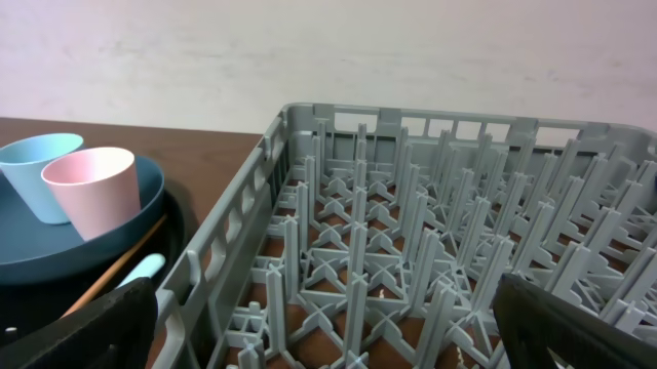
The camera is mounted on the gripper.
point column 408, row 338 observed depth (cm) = 26.2
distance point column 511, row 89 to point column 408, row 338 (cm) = 44.4
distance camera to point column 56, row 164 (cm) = 31.7
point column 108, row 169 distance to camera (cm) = 33.9
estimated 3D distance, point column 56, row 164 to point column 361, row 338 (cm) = 32.3
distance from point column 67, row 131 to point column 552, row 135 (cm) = 80.9
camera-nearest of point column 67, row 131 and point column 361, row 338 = point column 361, row 338
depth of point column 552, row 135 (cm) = 48.0
